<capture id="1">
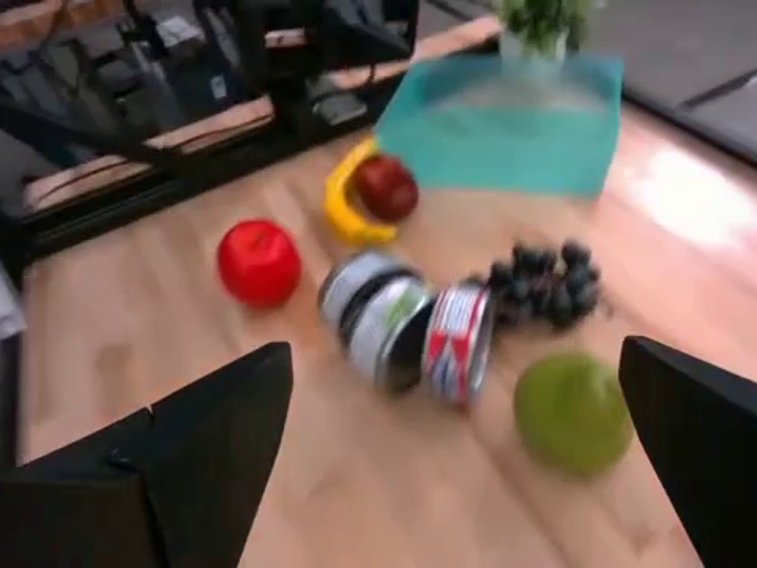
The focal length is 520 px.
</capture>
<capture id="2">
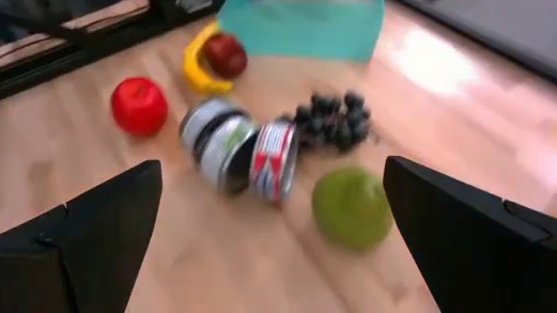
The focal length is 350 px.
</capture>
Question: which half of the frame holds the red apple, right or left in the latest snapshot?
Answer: left

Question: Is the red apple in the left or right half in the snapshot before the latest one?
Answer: left

